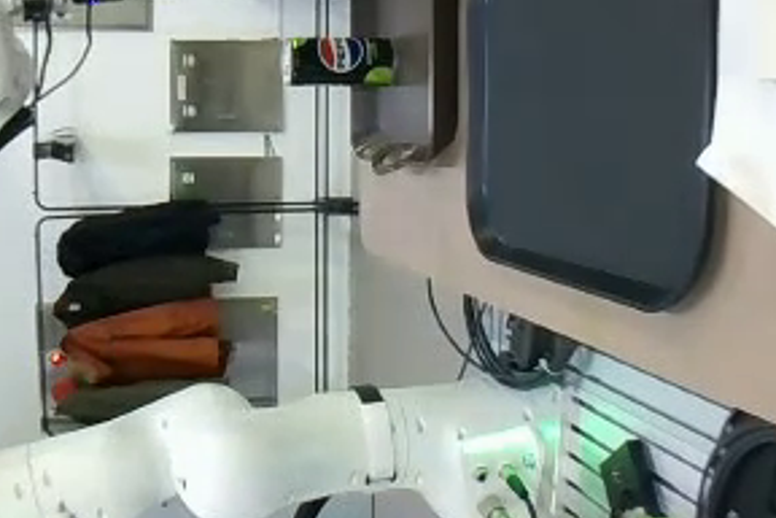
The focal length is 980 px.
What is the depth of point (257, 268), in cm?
428.2
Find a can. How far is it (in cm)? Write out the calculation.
Pixel: (335, 60)
Opposite edges: (289, 62), (394, 62)
Span in the image = 394 - 289 = 105 px
Actual span: about 11.0 cm
Depth = focal length * actual span / span in the image = 980 * 11.0 / 105 = 102.7 cm
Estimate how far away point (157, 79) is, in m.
4.00
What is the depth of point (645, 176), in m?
0.56
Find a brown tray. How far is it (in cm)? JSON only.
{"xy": [400, 4], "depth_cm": 99.0}
